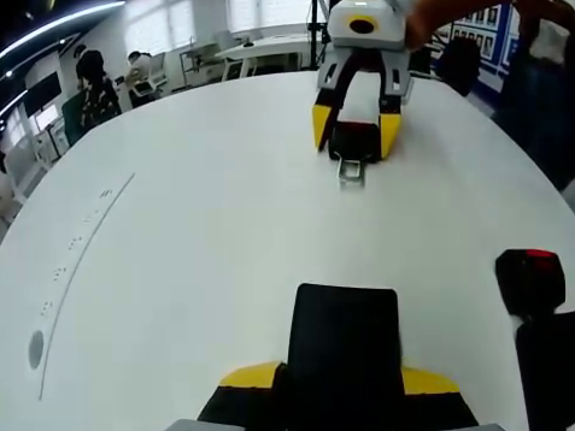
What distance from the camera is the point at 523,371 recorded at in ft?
0.26

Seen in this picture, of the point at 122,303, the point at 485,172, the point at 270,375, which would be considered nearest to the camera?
the point at 270,375

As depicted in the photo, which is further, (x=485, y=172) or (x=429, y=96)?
(x=429, y=96)

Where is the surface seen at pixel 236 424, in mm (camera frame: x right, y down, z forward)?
(-19, 62, 58)

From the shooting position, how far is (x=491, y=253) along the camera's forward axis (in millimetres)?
149

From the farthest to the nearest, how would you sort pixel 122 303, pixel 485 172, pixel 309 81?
pixel 309 81 > pixel 485 172 > pixel 122 303

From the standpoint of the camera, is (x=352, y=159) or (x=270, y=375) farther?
(x=352, y=159)

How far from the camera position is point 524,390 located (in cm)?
7.0

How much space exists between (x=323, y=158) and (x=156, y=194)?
0.19 meters

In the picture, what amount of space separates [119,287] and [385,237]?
221 mm

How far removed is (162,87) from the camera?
341.6cm

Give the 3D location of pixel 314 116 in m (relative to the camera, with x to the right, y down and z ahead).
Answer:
(0.024, -0.104, 0.250)

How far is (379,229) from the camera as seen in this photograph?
0.18m

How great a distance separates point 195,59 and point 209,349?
4661mm

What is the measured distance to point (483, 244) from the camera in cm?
15.6

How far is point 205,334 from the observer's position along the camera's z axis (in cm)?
14.2

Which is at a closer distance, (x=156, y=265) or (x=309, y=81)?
(x=156, y=265)

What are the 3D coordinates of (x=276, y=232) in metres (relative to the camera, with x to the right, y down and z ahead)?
(-0.008, 0.013, 0.194)

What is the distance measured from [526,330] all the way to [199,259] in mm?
231

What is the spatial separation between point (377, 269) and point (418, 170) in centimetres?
13.4

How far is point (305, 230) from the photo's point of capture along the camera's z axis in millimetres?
191

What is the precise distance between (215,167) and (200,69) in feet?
14.58

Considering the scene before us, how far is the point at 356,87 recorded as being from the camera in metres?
0.46
